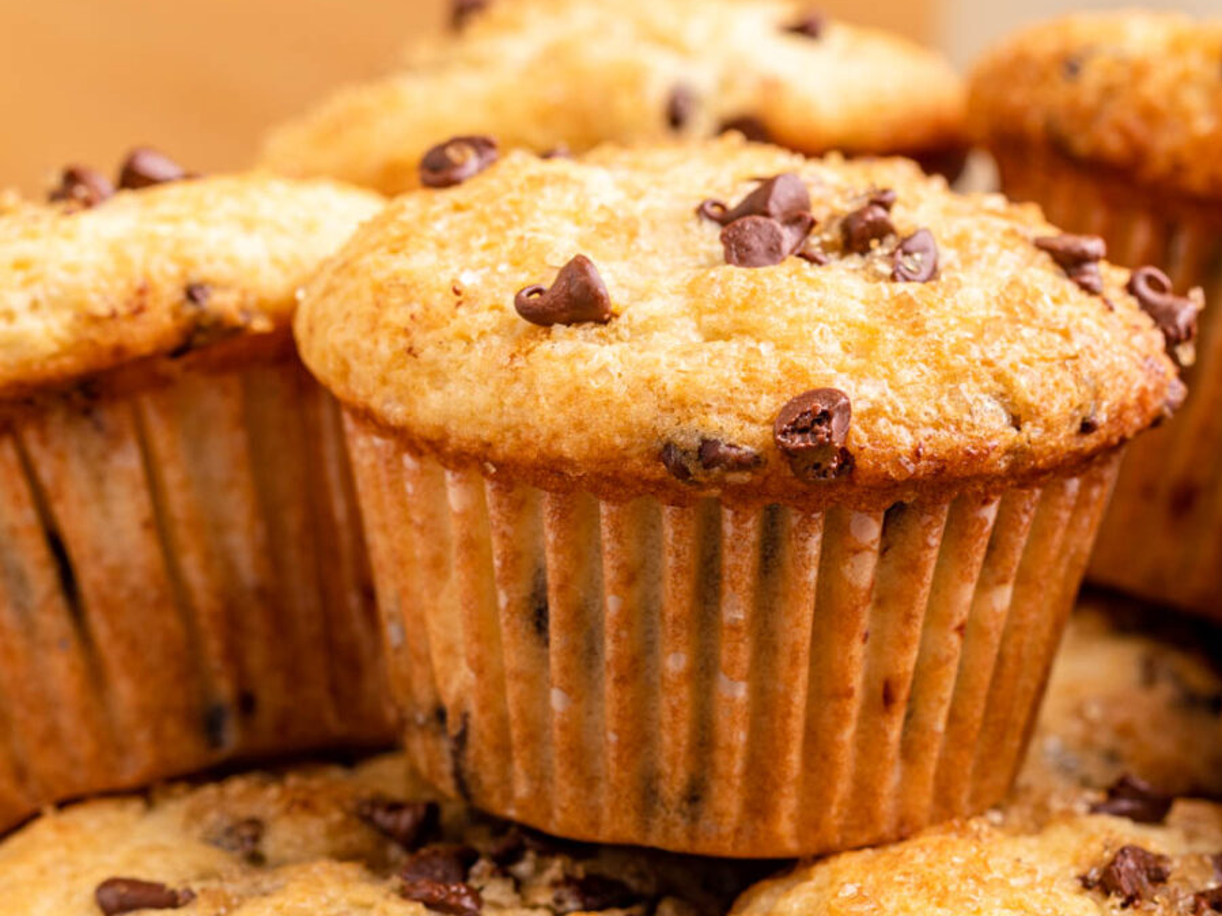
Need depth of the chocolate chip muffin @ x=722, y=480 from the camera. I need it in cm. 26.9 cm
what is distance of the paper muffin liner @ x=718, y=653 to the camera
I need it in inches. 11.3 in
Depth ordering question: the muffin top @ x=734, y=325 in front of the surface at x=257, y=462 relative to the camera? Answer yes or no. yes
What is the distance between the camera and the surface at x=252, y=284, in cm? 29.5 cm
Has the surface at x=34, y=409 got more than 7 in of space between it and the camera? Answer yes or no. yes
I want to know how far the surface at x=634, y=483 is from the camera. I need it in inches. 10.7 in
